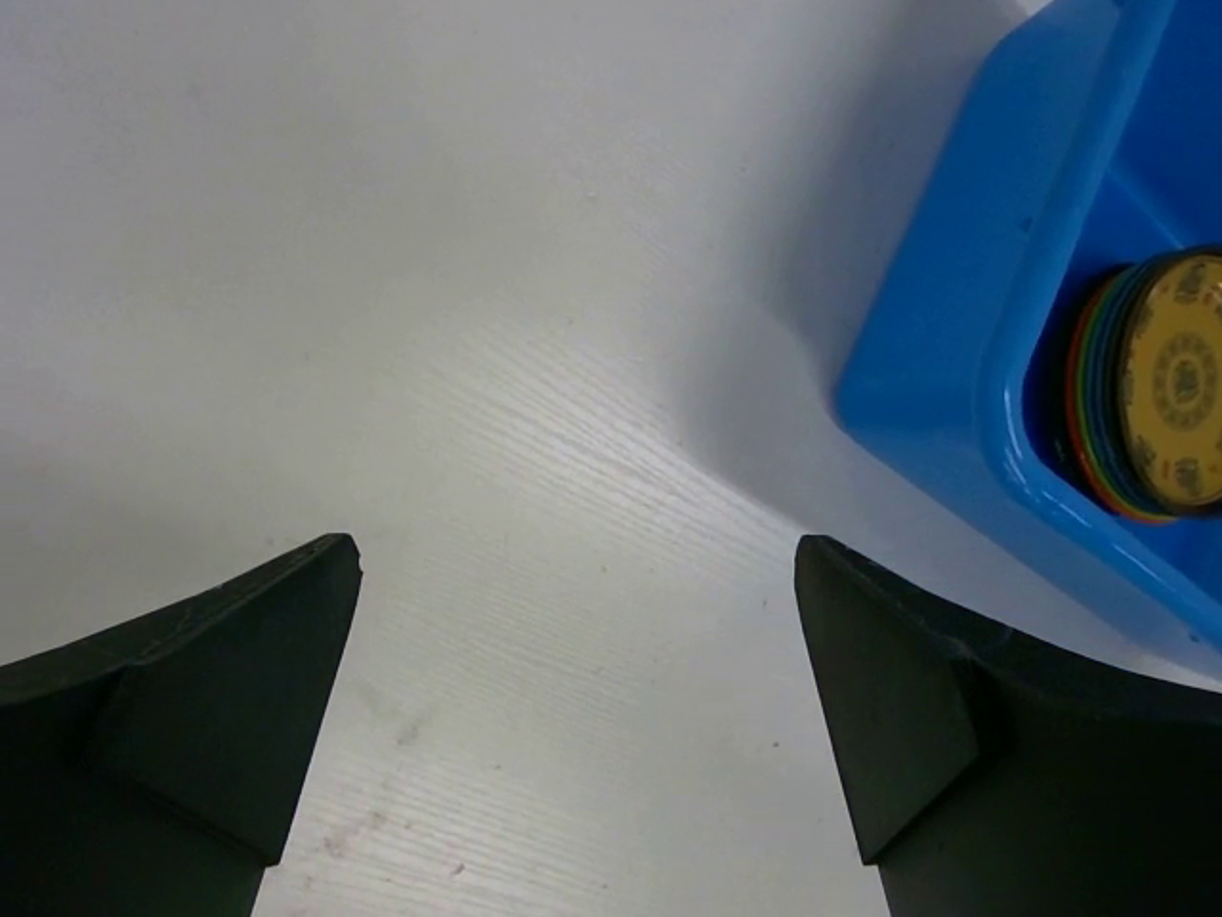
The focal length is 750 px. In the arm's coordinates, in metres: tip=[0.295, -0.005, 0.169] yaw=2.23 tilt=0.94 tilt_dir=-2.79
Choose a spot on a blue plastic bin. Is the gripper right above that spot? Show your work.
Blue plastic bin: pixel (1079, 161)
Where the gripper would land: (443, 506)
Gap right in the image ≈ 0.210 m
Gap up in the image ≈ 0.127 m
Image right, in the arm's axes = (cos(yaw), sin(yaw)) = (cos(2.23), sin(2.23)) = (-0.612, 0.790)
Image up, in the arm's axes = (-sin(yaw), cos(yaw)) = (-0.790, -0.612)
Move = gap right * image right + gap up * image up = 0.210 * (-0.612, 0.790) + 0.127 * (-0.790, -0.612) = (-0.229, 0.088) m
Goal = tip + move = (0.295, -0.005) + (-0.229, 0.088) = (0.066, 0.083) m
Length of the move = sqrt((-0.229)^2 + 0.088^2) = 0.245 m
Lined up (within 0.02 m)? 0.245 >= 0.02, so no
